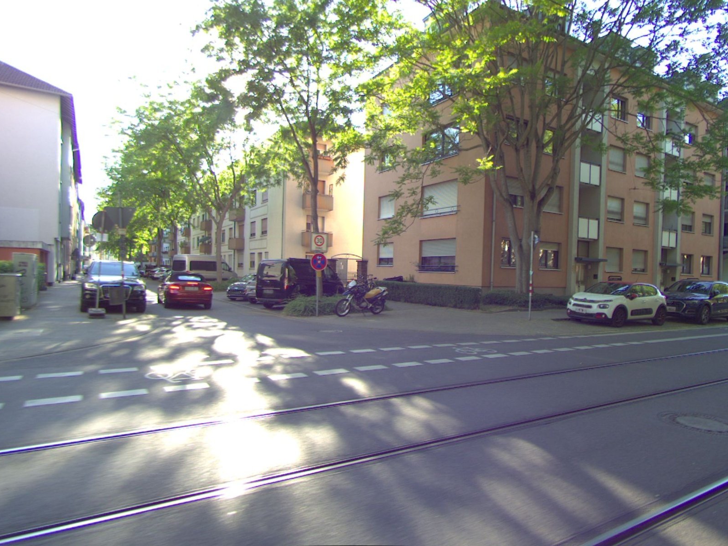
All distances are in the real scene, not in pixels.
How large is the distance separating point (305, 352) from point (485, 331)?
6.04 meters

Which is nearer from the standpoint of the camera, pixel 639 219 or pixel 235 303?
pixel 235 303

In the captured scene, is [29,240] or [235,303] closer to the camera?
[235,303]

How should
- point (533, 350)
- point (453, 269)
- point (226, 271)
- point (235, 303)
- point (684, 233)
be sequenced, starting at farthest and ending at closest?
point (226, 271) > point (684, 233) > point (453, 269) > point (235, 303) > point (533, 350)

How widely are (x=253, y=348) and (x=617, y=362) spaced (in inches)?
257

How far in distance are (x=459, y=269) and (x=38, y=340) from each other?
1766 centimetres

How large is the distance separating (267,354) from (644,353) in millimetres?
7289

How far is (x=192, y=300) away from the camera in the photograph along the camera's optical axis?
1688 cm

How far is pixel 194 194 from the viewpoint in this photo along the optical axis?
32.6m

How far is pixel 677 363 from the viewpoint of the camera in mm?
7925

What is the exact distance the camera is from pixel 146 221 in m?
45.5

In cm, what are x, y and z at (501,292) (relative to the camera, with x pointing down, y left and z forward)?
(80, -577, 1893)

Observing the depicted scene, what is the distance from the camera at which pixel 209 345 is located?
8671 mm

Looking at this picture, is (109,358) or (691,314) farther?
(691,314)

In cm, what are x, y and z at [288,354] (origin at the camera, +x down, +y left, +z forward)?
(138, 135, 791)

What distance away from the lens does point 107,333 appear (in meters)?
9.56

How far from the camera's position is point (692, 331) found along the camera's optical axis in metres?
13.0

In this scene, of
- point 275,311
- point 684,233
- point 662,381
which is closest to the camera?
point 662,381

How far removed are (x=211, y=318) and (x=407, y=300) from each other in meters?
9.98

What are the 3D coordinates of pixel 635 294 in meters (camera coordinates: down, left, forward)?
(0.72, -9.39, 15.68)

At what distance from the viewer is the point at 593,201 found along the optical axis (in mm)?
25737

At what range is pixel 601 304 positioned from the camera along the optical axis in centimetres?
1500

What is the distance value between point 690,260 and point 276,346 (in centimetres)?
3413
